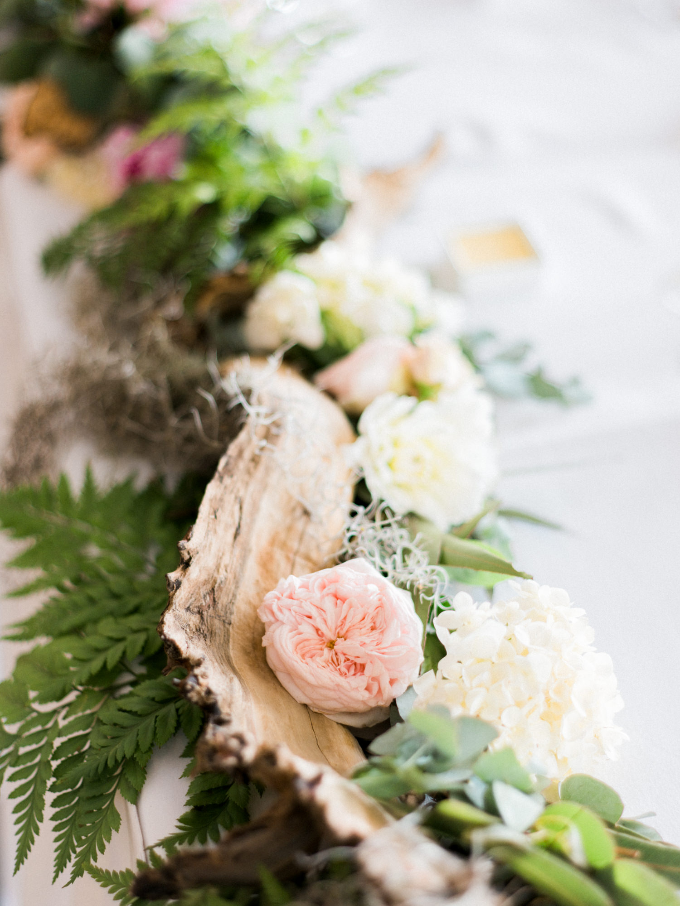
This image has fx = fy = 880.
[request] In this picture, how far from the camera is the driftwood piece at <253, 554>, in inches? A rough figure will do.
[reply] Around 20 inches.
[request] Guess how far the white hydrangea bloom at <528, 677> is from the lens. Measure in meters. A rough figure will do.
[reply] Around 0.44 meters.
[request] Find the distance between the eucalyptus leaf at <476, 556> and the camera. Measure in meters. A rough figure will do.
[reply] Around 0.53 meters.
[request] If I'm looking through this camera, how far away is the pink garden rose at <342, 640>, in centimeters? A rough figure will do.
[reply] Around 45 centimeters.
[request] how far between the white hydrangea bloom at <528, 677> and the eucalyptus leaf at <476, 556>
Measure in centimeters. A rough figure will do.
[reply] Around 11 centimeters.
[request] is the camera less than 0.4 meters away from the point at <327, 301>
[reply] No.
